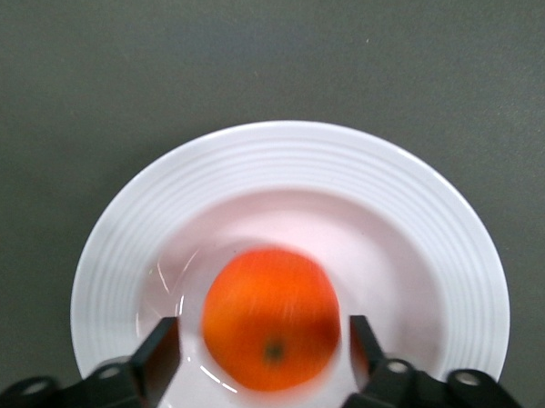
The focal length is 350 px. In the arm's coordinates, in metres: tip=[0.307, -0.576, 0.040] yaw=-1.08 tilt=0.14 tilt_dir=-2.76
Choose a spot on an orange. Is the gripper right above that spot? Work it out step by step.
Orange: pixel (271, 320)
Spot straight below the gripper: (265, 344)
Offset right in the image ≈ 0.004 m
Offset up in the image ≈ 0.020 m
Image right, in the arm's axes = (cos(yaw), sin(yaw)) = (cos(-1.08), sin(-1.08)) = (0.471, -0.882)
Image up, in the arm's axes = (-sin(yaw), cos(yaw)) = (0.882, 0.471)
Move = offset right × image right + offset up × image up = 0.004 × (0.471, -0.882) + 0.020 × (0.882, 0.471) = (0.020, 0.006) m
Target = tip + move = (0.307, -0.576) + (0.020, 0.006) = (0.327, -0.570) m
Distance to move = √(0.020² + 0.006²) = 0.021 m
Lined up (within 0.02 m)? 0.021 ≥ 0.02, so no
